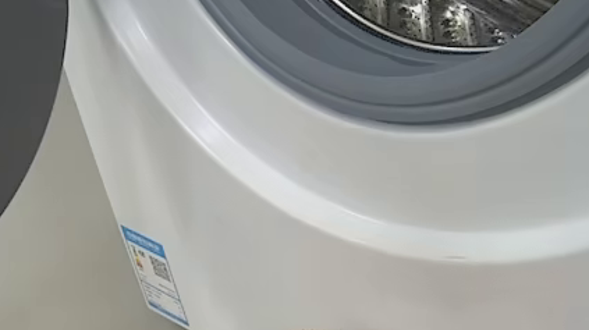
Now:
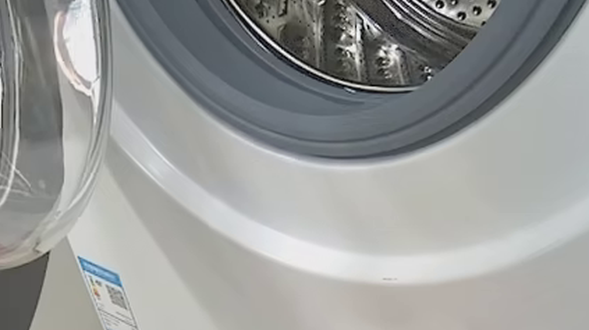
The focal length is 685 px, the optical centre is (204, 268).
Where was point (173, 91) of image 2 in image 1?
[225, 51]
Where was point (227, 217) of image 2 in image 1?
[279, 188]
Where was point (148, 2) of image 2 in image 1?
out of view
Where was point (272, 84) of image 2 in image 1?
[331, 41]
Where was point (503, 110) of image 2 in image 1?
out of view
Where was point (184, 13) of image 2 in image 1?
out of view
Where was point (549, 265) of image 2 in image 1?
out of view
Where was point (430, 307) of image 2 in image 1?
[499, 290]
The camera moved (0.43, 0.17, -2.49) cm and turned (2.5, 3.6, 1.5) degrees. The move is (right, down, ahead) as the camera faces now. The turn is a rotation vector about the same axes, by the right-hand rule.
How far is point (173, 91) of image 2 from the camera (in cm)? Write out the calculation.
Same point in image 1: (225, 51)
Lens distortion: small
With the camera's turn undone = (225, 51) rotated by (-2.5, -3.6, -1.5) degrees = (177, 83)
Shift in y = 83 − 91 = -8 px, too small to triangulate
Depth by eye ≈ 50.2 cm
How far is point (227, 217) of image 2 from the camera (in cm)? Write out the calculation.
Same point in image 1: (279, 188)
Lens distortion: small
With the camera's turn undone = (279, 188) rotated by (-2.5, -3.6, -1.5) degrees = (234, 217)
Shift in x = 234 − 227 = 7 px, too small to triangulate
Depth by eye ≈ 52.4 cm
